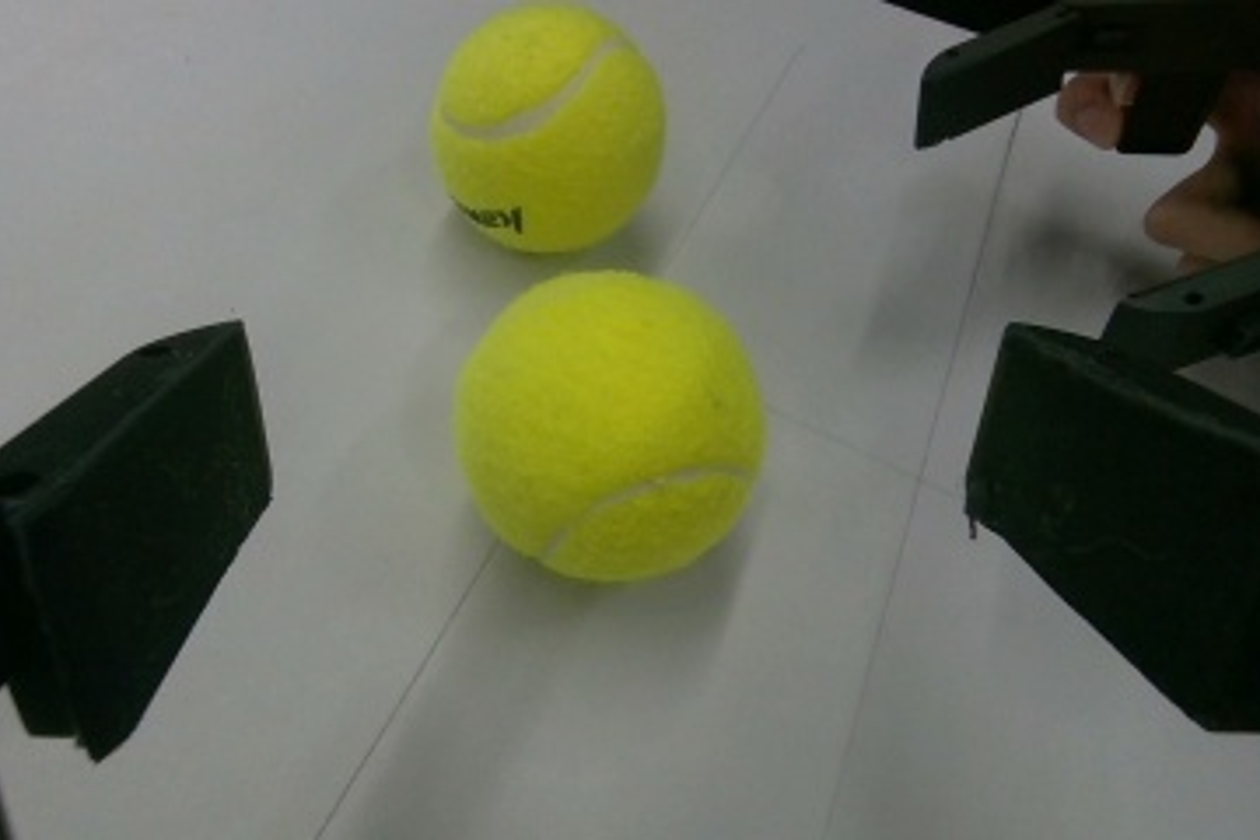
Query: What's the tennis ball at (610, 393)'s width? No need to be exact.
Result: 6cm
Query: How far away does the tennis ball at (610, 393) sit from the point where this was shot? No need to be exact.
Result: 14cm
